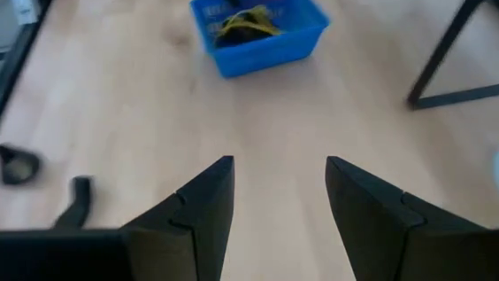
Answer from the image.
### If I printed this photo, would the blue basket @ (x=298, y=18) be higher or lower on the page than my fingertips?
higher

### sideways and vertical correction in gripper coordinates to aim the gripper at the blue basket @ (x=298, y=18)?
4.7 centimetres to the right; 4.8 centimetres up

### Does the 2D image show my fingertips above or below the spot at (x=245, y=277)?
above

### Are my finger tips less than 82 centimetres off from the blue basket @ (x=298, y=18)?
yes

